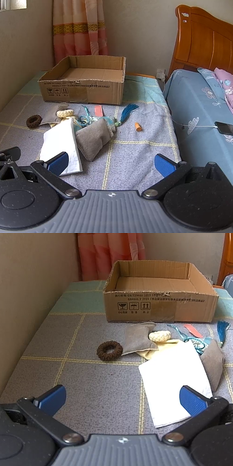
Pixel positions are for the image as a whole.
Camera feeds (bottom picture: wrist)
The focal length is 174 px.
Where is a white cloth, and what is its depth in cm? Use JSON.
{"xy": [174, 380], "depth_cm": 24.5}
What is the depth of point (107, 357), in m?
0.306
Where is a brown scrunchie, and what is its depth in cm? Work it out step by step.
Pixel: (109, 350)
Endpoints: (96, 350), (122, 350)
Size in the image = 122 − 96 = 26 px
Actual size ≈ 4.8 cm
Depth = focal length × actual size / size in the image = 174 × 4.8 / 26 = 32.1 cm
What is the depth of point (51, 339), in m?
0.366
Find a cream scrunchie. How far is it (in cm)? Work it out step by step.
Pixel: (159, 336)
Endpoints: (148, 337), (171, 335)
Size in the image = √((171 − 148)² + (337 − 335)²) = 23 px
Actual size ≈ 4.1 cm
Depth = focal length × actual size / size in the image = 174 × 4.1 / 23 = 31.0 cm
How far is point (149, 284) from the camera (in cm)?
51.0
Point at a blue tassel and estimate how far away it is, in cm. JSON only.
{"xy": [222, 331], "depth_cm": 34.7}
